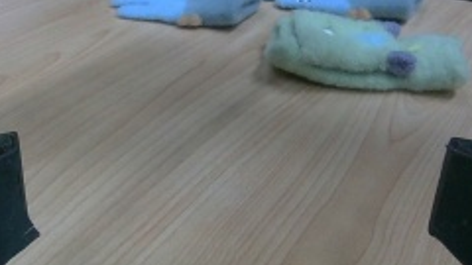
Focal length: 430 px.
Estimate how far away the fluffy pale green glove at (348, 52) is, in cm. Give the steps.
True size ≈ 11.4 cm
Opposite edges: (270, 39), (470, 73)
Size in the image = sqrt((470 - 270)^2 + (73 - 39)^2) = 203 px
Depth = focal length * true size / size in the image = 430 * 11.4 / 203 = 24.1 cm
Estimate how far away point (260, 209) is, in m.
0.18
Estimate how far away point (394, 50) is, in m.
0.24
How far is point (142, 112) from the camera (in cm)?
23.8
